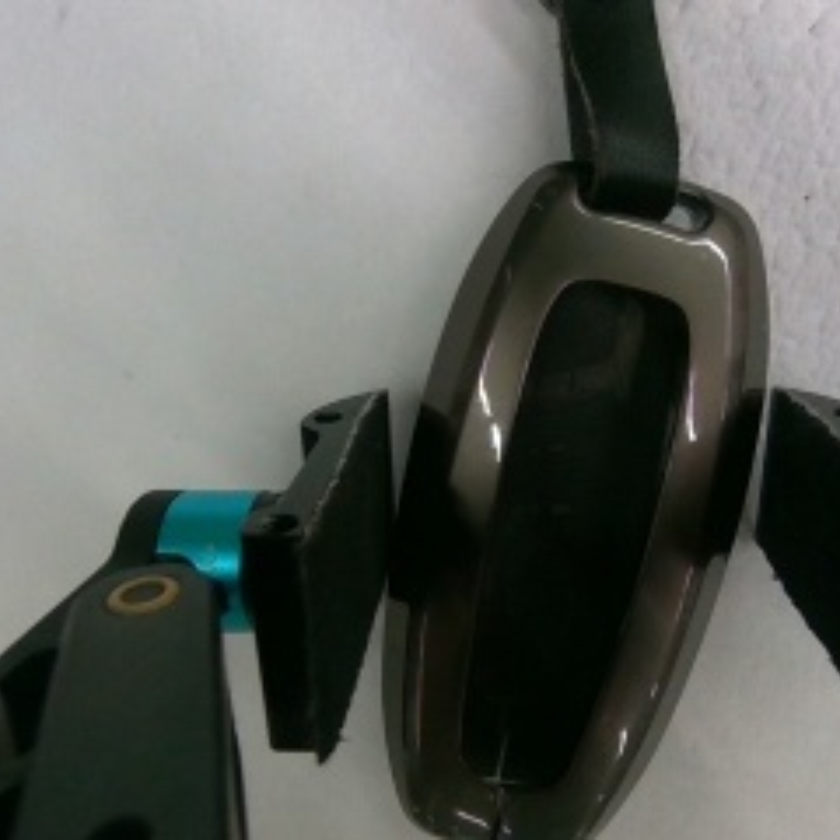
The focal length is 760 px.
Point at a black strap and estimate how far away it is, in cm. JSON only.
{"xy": [617, 96], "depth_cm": 7.8}
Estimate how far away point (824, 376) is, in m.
0.104
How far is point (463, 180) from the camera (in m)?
0.105
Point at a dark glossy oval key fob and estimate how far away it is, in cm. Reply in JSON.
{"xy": [572, 509], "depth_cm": 8.2}
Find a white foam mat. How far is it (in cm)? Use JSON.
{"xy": [22, 211], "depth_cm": 10.8}
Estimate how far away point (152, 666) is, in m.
0.056
